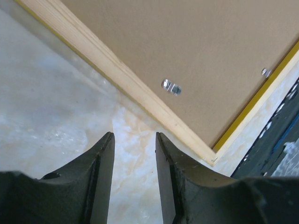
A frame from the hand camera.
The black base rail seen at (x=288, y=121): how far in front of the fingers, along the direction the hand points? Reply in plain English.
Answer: I'd say 12.4 cm.
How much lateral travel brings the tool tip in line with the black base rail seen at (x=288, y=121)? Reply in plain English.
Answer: 25.9 cm to the right, approximately.
